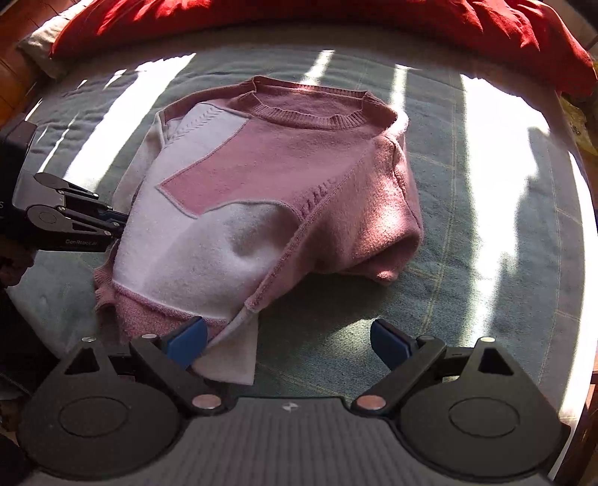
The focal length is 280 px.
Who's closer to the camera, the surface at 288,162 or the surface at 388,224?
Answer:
The surface at 388,224.
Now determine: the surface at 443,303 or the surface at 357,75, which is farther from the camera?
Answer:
The surface at 357,75.
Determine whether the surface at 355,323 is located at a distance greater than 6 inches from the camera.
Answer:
Yes.
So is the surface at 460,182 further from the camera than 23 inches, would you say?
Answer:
No.
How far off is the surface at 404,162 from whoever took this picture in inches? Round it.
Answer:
10 inches.
